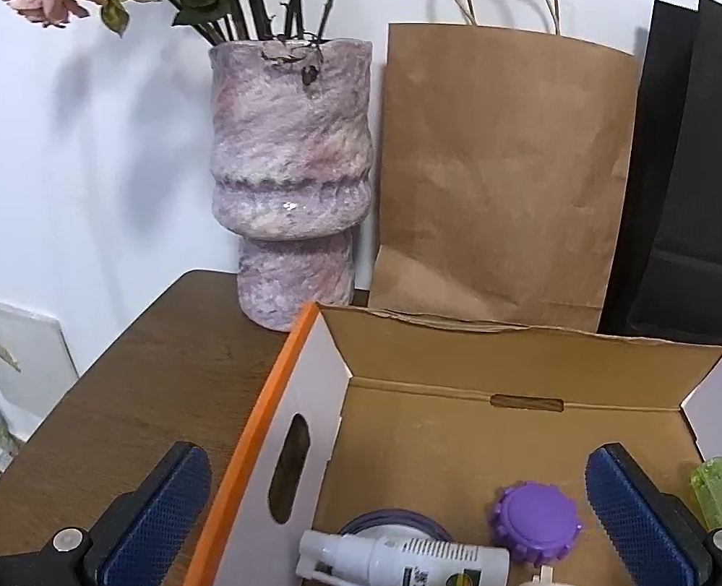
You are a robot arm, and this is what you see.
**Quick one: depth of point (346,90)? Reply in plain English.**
The depth of point (346,90) is 0.286 m.

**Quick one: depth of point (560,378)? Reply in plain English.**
The depth of point (560,378) is 0.295 m.

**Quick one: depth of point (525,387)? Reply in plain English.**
The depth of point (525,387) is 0.304 m.

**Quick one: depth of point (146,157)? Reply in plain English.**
The depth of point (146,157) is 0.453 m.

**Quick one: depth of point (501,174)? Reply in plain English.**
The depth of point (501,174) is 0.320 m.

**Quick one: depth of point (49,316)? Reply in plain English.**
The depth of point (49,316) is 0.640 m.

